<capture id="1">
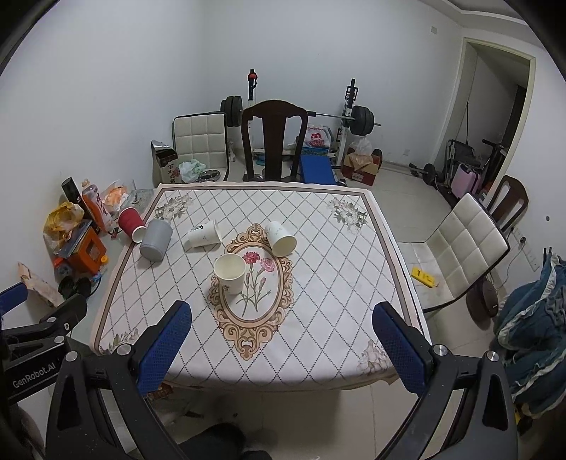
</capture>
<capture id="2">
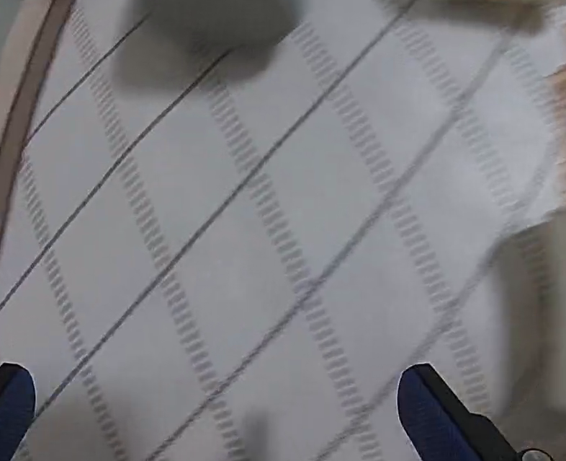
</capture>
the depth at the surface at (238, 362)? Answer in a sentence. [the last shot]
I'd estimate 196 millimeters.
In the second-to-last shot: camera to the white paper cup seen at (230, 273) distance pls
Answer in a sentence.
It's 487 millimeters away.
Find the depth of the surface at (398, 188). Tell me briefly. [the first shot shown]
2326 millimeters, roughly.
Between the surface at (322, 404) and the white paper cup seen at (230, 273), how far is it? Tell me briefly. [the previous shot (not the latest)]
Roughly 938 millimeters in a straight line.
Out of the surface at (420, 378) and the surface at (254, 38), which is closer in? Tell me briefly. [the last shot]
the surface at (420, 378)
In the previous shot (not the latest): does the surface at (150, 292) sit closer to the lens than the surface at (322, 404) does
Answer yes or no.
yes
